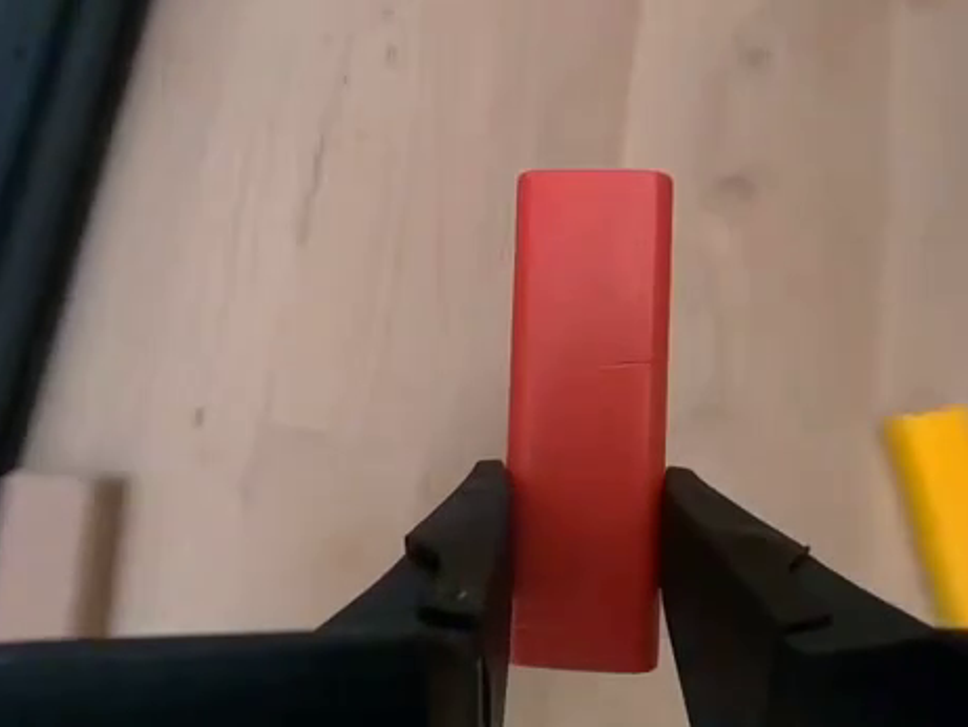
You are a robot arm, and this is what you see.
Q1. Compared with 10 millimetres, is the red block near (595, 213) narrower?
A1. No

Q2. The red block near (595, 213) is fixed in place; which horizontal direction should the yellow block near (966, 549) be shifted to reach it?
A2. Left

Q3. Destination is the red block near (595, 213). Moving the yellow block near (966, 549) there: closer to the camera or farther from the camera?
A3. Closer

